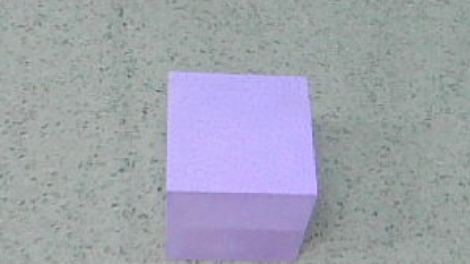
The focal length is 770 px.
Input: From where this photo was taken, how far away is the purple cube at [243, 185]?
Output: 12.0 inches
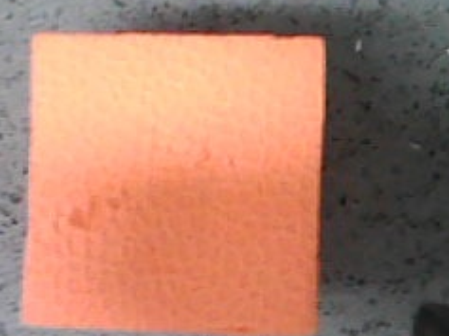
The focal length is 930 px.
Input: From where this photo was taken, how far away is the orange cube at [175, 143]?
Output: 7.4 inches
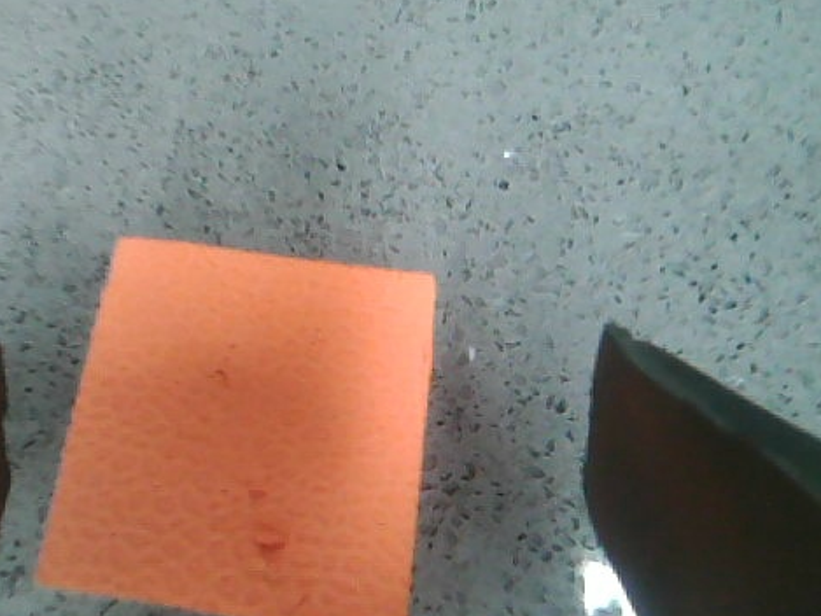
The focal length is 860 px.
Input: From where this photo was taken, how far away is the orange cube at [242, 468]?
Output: 5.6 inches
